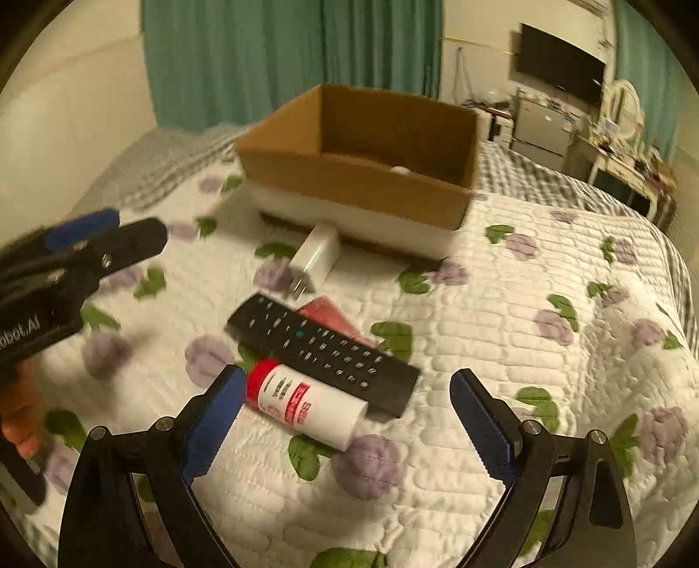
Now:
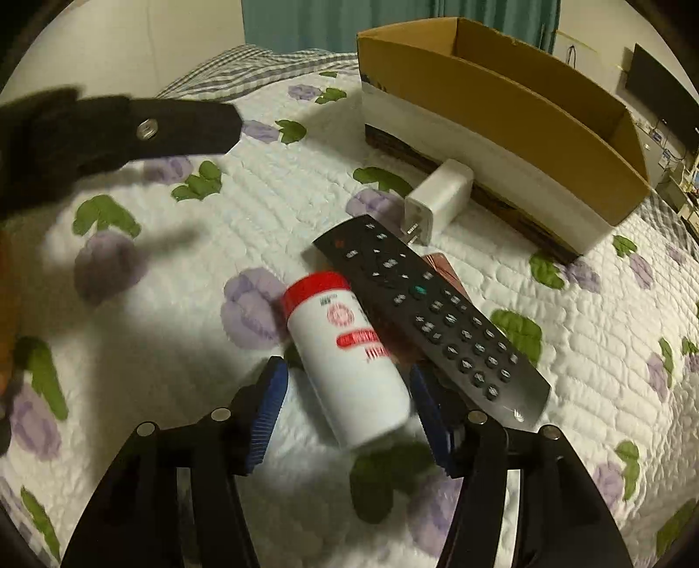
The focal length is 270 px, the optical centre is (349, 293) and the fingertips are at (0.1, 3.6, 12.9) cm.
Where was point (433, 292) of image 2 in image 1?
[309, 332]
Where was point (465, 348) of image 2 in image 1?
[337, 362]
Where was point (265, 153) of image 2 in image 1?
[190, 249]
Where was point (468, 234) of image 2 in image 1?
[346, 274]
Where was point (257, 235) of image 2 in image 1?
[198, 314]
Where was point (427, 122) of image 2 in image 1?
[296, 202]
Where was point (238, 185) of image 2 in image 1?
[177, 281]
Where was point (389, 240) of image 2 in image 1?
[274, 307]
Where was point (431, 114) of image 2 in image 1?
[297, 196]
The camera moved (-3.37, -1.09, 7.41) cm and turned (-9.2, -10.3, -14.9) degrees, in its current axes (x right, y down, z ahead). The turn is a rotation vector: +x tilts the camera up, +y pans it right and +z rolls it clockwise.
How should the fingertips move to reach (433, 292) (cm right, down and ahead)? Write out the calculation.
Match in image 1: (309, 332)
Lens distortion: small
Corrected for the turn = (309, 332) rotated by (9.2, 10.3, 14.9) degrees = (355, 283)
Disparity in x = 355 − 433 = -78 px
Pixels from centre = 355 − 349 = 6 px
Depth = (focal length × move right − pixels from centre × move ahead) ÷ disparity = (270 × (-3.37) − 6 × 7.41) ÷ (-78) = (-909.9 − 44.46) ÷ (-78) = -954.36 ÷ (-78) = 12.2 cm
Right of the camera = (x − centre x) × depth ÷ focal length = (433 − 349) × 12.2 ÷ 270 = 3.8 cm
Down from the camera = (y − centre y) × depth ÷ focal length = (292 − 293) × 12.2 ÷ 270 = 0.0 cm
Offset = (right, down, depth) − fingertips = (3.8, 0.0, 12.2) − (0.1, 3.6, 12.9) = (3.7, -3.6, -0.7) cm
If I closed now, would that point be between the fingertips? no
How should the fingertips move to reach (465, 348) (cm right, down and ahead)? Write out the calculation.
Match in image 1: (337, 362)
Lens distortion: too large to triangulate
Depth by eye ≈ 11.4 cm
Right of the camera ≈ 5.3 cm
Down from the camera ≈ 2.5 cm
Offset = (right, down, depth) − fingertips = (5.3, 2.5, 11.4) − (0.1, 3.6, 12.9) = (5.2, -1.1, -1.5) cm
If I closed now, would that point be between the fingertips? no
